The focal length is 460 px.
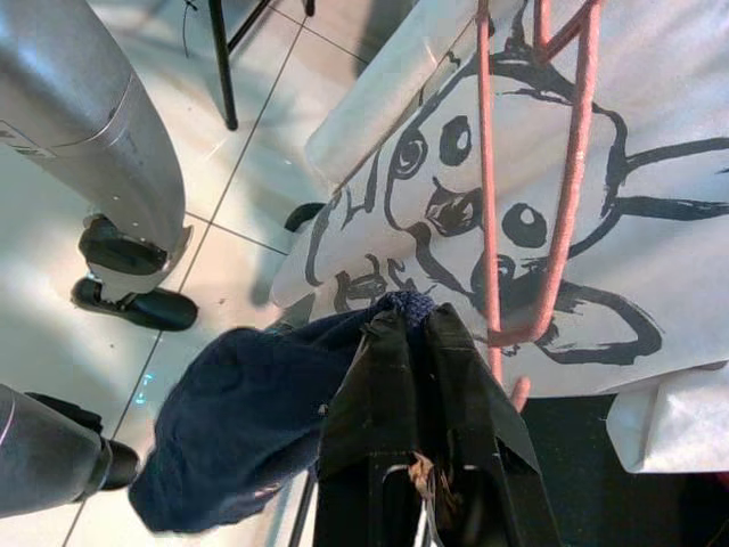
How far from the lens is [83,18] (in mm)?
259

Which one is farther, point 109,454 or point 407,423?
point 109,454

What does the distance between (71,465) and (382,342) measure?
417 millimetres

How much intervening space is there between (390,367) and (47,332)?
2.581 feet

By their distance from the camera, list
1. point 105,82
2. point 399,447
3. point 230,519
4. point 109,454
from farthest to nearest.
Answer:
point 109,454, point 105,82, point 230,519, point 399,447

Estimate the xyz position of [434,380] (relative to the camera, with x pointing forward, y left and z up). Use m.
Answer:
(0.079, -0.012, -0.019)

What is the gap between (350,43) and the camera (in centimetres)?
110.7

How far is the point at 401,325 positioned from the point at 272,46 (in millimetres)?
1069

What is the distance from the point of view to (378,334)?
90 mm

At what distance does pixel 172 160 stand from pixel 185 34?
714 mm

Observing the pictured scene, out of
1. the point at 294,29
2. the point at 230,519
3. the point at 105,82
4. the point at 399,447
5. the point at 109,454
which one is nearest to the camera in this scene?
the point at 399,447

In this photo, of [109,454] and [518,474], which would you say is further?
[109,454]

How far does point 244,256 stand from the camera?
33.37 inches

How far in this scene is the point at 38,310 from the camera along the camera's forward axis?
694mm

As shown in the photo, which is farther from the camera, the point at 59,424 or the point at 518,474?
the point at 59,424

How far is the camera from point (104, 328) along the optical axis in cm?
72.6

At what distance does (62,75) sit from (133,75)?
0.183 ft

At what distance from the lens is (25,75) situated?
244 mm

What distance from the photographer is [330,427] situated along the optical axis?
0.242 ft

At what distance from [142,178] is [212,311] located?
0.49 m

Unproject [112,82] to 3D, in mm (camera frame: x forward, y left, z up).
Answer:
(284, 158, 116)

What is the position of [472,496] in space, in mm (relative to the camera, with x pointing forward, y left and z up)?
(63, -14, -31)

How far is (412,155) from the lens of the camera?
0.38 meters
